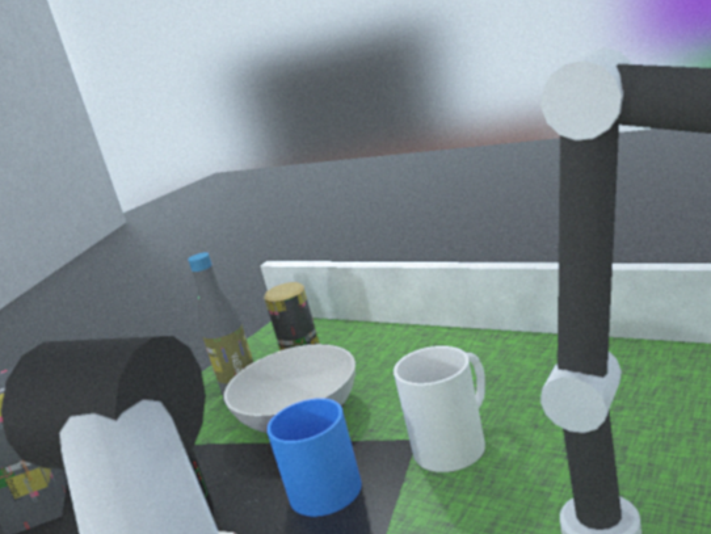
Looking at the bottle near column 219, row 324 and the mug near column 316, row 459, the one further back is the bottle.
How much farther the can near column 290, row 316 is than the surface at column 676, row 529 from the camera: 45 centimeters.
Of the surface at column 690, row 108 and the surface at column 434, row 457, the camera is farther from the surface at column 434, row 457.
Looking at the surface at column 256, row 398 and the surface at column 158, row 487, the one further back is the surface at column 256, row 398.
